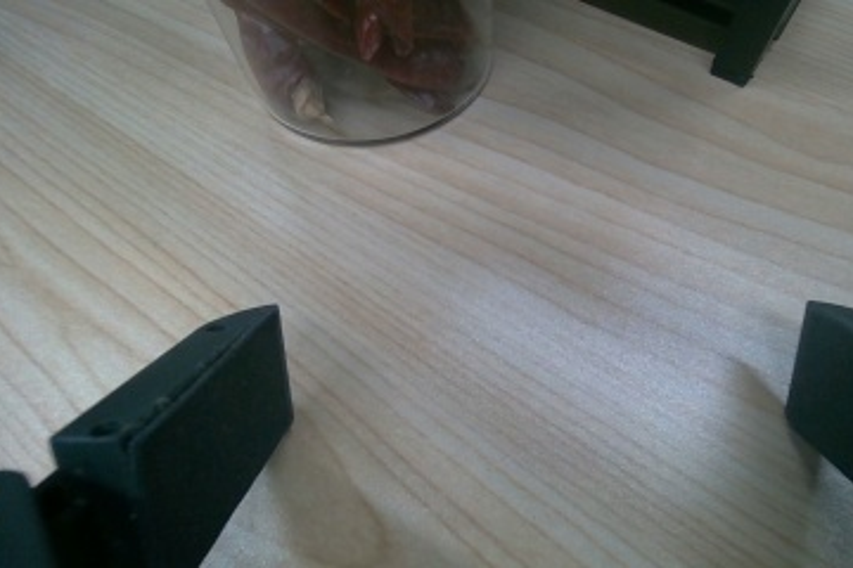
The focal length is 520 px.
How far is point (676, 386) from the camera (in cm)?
9.8
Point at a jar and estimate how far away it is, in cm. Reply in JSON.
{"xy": [368, 69], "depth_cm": 10.9}
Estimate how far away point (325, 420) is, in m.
0.095
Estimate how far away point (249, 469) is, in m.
0.071
